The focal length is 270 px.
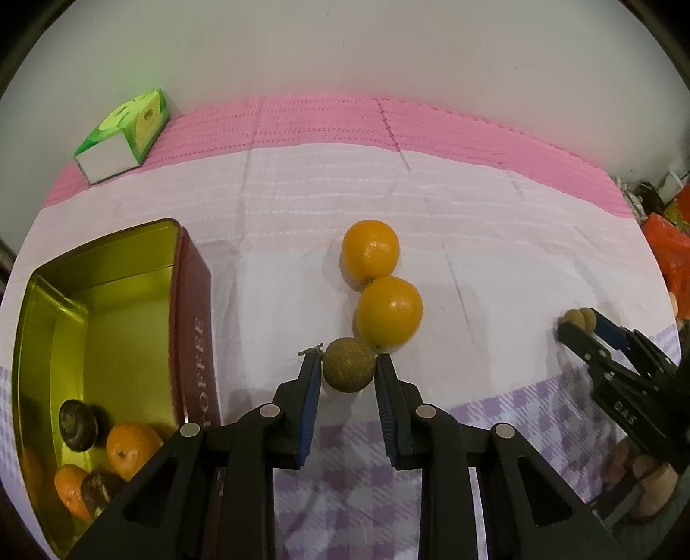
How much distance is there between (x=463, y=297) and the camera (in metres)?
0.174

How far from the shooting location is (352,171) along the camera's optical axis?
0.222 m

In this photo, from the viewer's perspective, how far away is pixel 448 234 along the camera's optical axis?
19.9 centimetres

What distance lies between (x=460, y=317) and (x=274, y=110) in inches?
12.53

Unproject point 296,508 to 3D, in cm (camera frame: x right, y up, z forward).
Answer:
(-2.6, -11.6, 10.5)

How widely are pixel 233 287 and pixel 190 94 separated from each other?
1.092ft

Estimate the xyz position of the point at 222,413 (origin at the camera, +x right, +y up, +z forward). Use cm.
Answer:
(-6.9, -6.8, 12.6)

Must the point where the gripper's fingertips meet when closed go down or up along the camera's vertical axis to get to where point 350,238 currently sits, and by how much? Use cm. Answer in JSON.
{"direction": "up", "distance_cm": 6.6}

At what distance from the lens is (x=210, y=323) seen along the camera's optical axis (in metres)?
0.148

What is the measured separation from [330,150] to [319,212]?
0.088 m

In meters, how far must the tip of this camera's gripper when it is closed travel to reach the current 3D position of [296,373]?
0.031

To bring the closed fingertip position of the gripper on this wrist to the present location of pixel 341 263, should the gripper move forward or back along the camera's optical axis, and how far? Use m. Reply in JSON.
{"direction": "forward", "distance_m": 0.046}

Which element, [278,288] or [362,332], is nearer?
[362,332]

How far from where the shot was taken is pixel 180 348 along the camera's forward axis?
0.100 meters

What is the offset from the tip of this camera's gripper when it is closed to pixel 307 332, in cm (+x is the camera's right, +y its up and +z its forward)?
(-2.2, 1.1, 2.2)

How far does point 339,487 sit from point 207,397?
84 mm

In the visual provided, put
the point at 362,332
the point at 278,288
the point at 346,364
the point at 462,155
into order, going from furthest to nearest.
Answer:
the point at 462,155 > the point at 278,288 > the point at 362,332 > the point at 346,364

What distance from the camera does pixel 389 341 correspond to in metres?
0.132

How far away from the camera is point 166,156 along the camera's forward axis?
0.747 feet

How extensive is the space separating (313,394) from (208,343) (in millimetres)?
82

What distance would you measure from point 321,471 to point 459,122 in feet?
1.413

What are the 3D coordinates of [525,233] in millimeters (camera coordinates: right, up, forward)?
(177, 57, 214)

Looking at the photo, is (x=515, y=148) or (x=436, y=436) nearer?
(x=436, y=436)

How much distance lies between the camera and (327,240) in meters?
0.184

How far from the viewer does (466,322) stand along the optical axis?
166mm

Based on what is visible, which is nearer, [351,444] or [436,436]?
[436,436]

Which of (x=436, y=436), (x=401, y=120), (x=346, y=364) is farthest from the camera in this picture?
(x=401, y=120)
